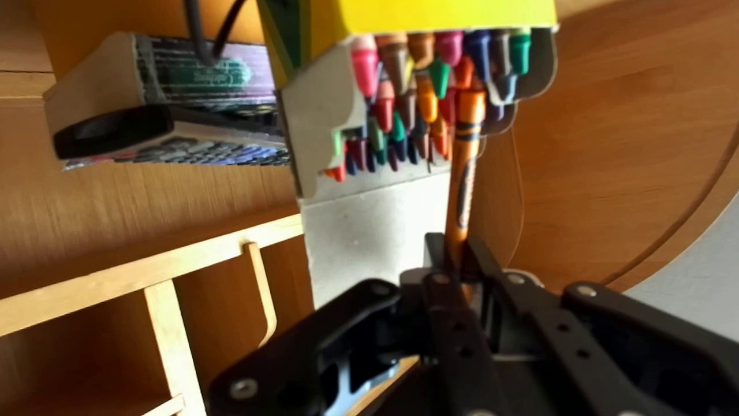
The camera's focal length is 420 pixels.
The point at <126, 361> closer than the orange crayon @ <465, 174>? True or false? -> False
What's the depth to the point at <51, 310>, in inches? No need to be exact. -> 9 in
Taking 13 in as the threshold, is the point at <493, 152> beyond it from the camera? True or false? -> True
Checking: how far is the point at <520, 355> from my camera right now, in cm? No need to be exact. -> 10 cm
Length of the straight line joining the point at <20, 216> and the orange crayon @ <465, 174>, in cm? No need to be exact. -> 36 cm
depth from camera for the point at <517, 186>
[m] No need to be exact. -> 0.55 m
